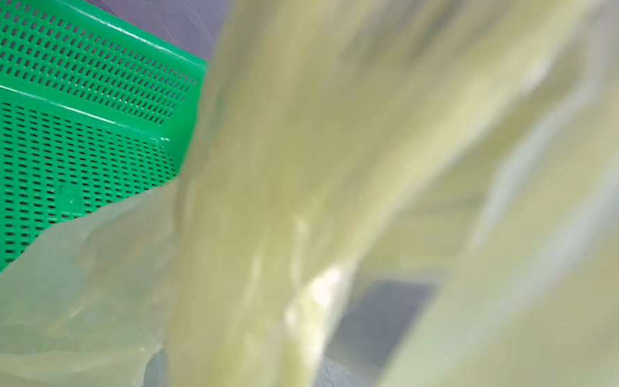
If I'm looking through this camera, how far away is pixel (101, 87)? roughly 42.3 centimetres
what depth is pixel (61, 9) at roughly 34.7 centimetres
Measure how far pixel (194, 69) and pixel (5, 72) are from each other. roughly 18.4 centimetres
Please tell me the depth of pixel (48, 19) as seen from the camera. roughly 34.8 centimetres
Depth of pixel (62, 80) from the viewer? roughly 39.5 centimetres
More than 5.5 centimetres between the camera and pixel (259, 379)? yep
